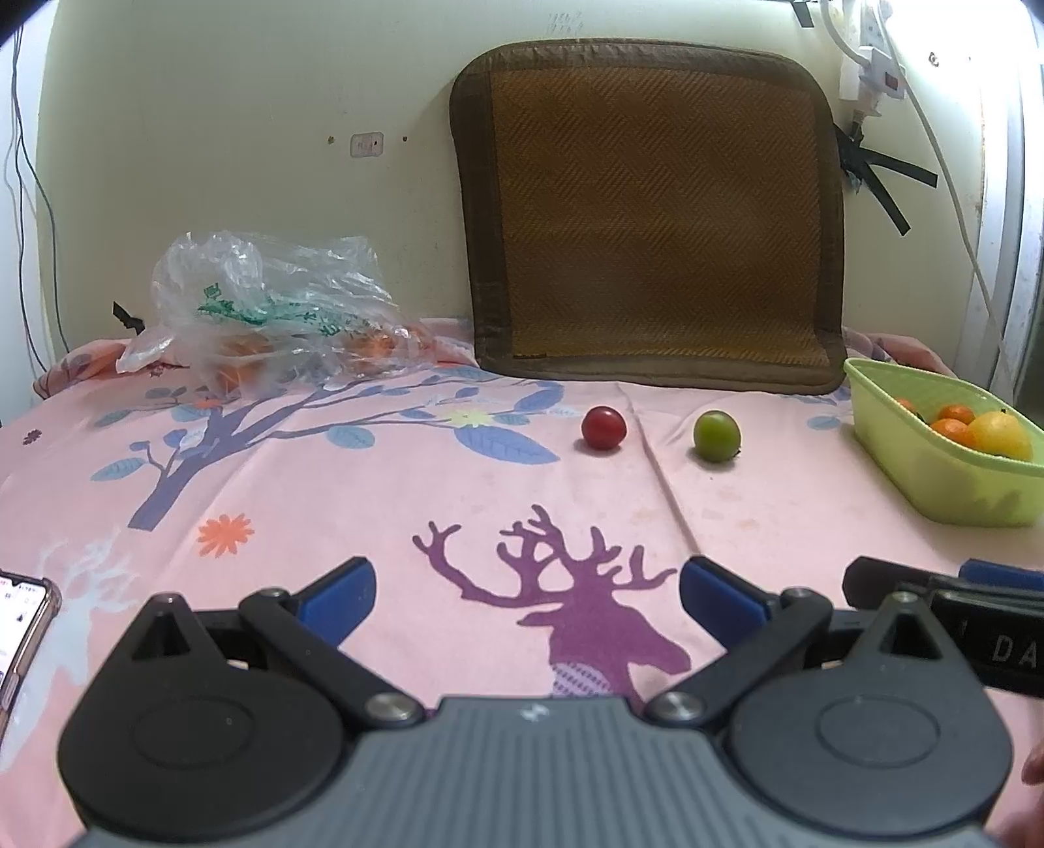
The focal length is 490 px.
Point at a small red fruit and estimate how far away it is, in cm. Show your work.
Pixel: (604, 428)
Edges: (581, 429), (627, 429)
Span in the image = 627 - 581 = 46 px
True span ≈ 2.8 cm
Depth = focal length · true span / span in the image = 490 · 2.8 / 46 = 29.8 cm
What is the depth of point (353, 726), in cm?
5.8
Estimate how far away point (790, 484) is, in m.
0.253
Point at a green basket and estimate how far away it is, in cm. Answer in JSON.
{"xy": [940, 486], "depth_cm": 20.2}
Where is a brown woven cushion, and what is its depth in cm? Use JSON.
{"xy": [653, 216], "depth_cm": 40.6}
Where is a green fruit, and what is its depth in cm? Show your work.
Pixel: (716, 436)
Edges: (717, 409), (717, 464)
Span in the image = 464 - 409 = 55 px
True span ≈ 3.2 cm
Depth = focal length · true span / span in the image = 490 · 3.2 / 55 = 28.5 cm
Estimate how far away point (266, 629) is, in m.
0.073
